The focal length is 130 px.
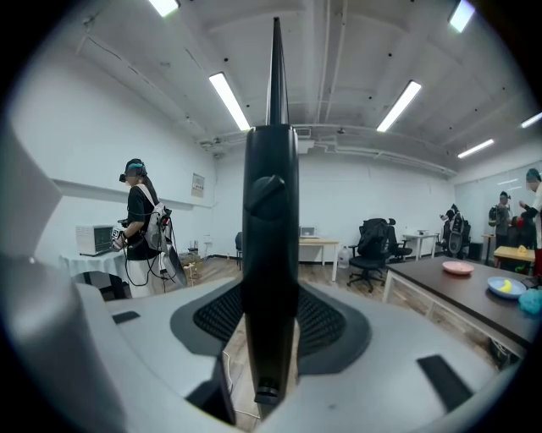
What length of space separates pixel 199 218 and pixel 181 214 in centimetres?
56.0

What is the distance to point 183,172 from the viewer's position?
7.689ft

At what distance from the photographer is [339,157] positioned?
282.9 centimetres

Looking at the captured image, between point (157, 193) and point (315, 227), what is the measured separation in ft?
10.195

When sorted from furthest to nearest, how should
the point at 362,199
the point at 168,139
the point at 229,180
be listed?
the point at 229,180, the point at 362,199, the point at 168,139

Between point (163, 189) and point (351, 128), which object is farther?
point (351, 128)

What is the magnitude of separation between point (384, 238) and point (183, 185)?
156.45 inches

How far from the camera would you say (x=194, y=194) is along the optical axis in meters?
2.724

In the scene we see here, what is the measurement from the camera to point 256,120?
2.471 metres

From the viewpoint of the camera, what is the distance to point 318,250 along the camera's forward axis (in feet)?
9.654

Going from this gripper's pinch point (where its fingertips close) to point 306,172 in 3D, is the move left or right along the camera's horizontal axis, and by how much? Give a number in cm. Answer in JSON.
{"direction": "right", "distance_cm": 83.6}

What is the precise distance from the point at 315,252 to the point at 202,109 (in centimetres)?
399.8

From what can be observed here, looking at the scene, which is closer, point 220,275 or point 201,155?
point 220,275

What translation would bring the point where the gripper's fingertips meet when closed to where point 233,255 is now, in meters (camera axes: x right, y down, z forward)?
(-1.082, 1.009, 3.216)

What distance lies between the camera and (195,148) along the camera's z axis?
2.572m

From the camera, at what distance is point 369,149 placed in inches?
88.02

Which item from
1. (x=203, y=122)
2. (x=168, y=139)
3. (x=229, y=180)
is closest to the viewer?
(x=168, y=139)

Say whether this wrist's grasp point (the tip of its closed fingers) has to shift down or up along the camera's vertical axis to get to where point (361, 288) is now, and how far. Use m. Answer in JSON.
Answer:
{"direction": "down", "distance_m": 1.093}

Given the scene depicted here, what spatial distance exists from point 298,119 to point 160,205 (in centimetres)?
304.5

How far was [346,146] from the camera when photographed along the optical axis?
92.41 inches

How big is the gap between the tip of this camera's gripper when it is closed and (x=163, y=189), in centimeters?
277.3

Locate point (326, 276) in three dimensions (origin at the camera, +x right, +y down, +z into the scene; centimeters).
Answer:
(104.4, 116.0, 226.6)

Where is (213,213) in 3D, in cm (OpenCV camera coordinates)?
(-169.1, -10.1, 344.1)

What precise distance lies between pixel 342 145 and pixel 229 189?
10.039 feet

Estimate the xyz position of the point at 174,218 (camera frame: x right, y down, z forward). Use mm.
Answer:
(-2056, 32, 2260)

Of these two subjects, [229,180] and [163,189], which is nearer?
[163,189]

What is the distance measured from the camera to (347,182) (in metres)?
2.790
